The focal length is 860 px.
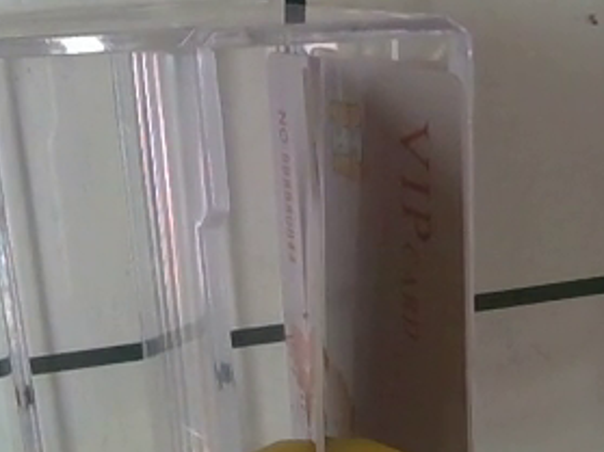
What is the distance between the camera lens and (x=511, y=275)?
0.585 ft

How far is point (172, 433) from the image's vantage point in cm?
18.3

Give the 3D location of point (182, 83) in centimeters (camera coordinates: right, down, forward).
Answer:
(-2.3, -2.7, 16.2)

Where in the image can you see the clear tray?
[5, 271]

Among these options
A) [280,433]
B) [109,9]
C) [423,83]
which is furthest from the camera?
[280,433]

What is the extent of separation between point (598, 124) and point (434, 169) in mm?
71

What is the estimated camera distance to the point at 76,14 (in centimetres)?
15.9

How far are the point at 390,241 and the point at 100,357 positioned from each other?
81 millimetres

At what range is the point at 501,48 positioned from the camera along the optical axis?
0.539 ft

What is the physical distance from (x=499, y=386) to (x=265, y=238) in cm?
6.0

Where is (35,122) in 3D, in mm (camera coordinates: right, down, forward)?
(-51, -20, 163)

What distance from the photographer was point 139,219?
0.556 ft

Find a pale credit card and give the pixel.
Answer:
(395, 271)

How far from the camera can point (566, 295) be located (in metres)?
0.180

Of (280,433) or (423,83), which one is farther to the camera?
(280,433)

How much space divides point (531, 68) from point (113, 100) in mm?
81

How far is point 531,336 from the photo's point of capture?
0.182 m

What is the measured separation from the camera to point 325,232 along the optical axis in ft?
0.435

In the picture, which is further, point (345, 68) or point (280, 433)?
point (280, 433)
